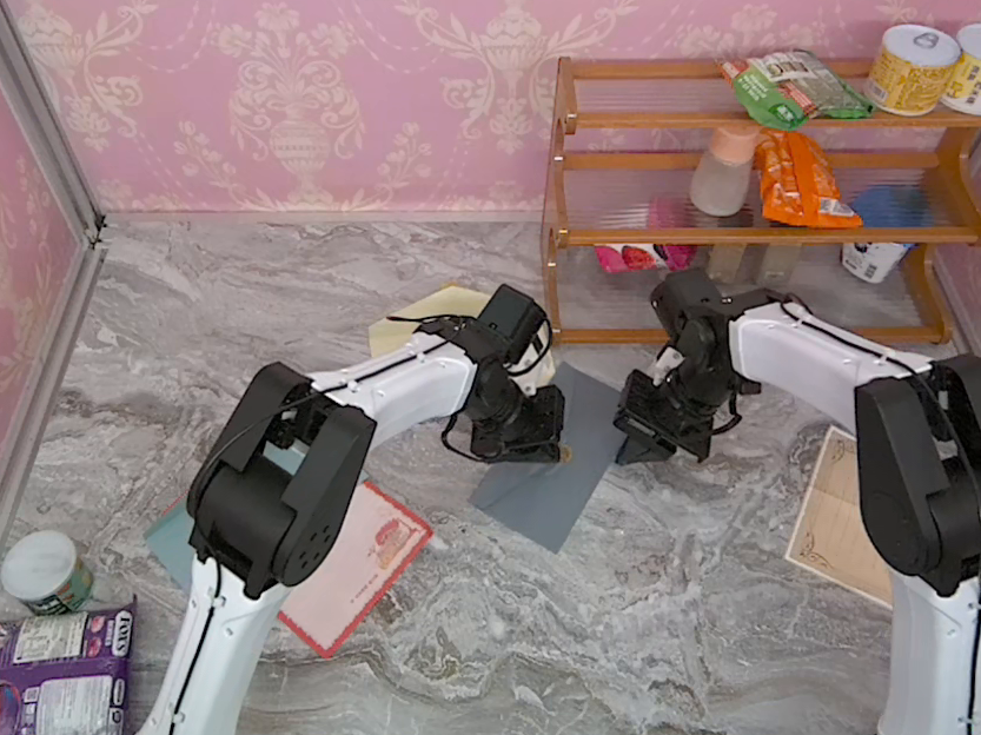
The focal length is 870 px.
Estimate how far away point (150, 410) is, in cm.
103.4
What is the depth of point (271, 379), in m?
0.603
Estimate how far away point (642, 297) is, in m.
1.141
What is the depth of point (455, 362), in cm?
72.6
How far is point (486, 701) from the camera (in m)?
0.830
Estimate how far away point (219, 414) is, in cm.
103.1
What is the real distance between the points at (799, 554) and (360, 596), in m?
0.461
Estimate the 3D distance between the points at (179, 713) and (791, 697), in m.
0.562
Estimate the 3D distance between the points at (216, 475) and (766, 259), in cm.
76.6
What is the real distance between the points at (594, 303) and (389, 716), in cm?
55.4
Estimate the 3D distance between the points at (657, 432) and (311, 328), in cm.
46.1
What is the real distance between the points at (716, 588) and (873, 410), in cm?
40.7
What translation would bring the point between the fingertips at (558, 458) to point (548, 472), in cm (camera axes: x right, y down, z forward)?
-1.3, 1.4, -1.0
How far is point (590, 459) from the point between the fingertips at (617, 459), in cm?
3.2
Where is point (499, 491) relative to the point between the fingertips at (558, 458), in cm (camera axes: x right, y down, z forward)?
-6.7, 3.2, -2.3
